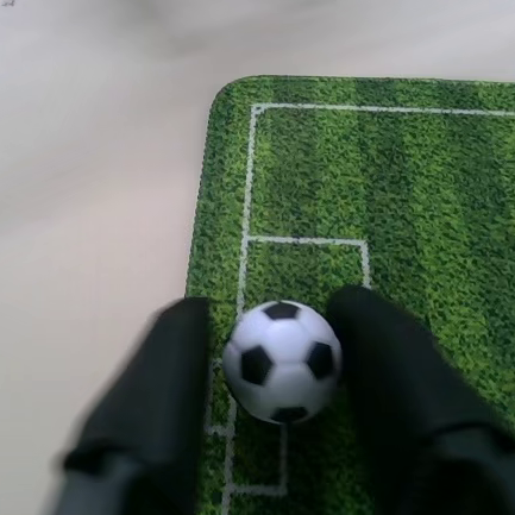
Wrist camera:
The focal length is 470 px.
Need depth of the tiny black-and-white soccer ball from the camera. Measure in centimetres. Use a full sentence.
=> The tiny black-and-white soccer ball sits 8.0 centimetres from the camera.
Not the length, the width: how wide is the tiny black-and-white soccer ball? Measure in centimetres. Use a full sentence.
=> The breadth of the tiny black-and-white soccer ball is about 2.1 centimetres.
